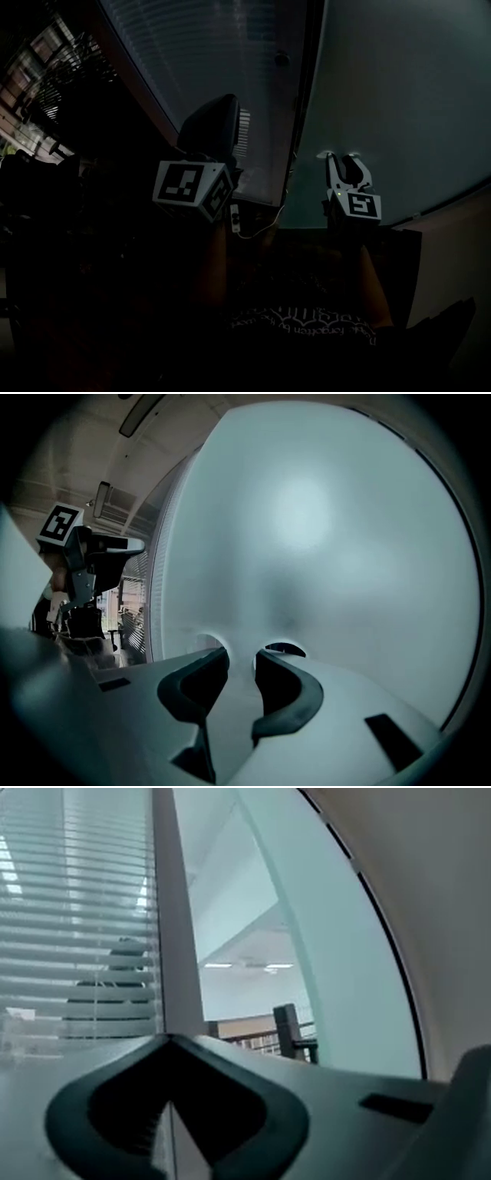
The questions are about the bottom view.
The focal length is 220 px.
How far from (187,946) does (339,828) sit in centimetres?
114.3

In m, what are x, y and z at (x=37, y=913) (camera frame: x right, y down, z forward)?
(-0.241, -0.073, 0.170)

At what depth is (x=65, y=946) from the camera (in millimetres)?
190

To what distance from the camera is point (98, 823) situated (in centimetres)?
23.6

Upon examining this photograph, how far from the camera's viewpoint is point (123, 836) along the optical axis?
0.851 ft

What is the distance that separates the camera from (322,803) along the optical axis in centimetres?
99.6

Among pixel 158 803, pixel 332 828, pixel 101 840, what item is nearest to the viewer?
pixel 101 840

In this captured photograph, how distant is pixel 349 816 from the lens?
3.709ft

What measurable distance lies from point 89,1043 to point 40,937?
0.14 m

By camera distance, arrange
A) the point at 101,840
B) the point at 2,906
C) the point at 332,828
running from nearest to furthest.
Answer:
1. the point at 2,906
2. the point at 101,840
3. the point at 332,828

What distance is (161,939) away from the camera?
10.27 inches

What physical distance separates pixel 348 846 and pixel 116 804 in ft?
3.40

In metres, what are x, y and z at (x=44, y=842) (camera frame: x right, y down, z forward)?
(-0.279, -0.196, 0.178)

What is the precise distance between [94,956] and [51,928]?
0.07 meters

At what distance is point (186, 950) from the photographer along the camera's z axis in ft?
0.90

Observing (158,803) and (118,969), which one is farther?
(158,803)

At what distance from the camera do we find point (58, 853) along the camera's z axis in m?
0.19

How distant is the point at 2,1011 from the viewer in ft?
0.46

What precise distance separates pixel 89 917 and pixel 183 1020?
0.568ft

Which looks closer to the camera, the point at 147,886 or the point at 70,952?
the point at 70,952

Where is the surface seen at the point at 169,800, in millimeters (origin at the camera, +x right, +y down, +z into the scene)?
(-133, -380, 332)

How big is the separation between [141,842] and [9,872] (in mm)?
213
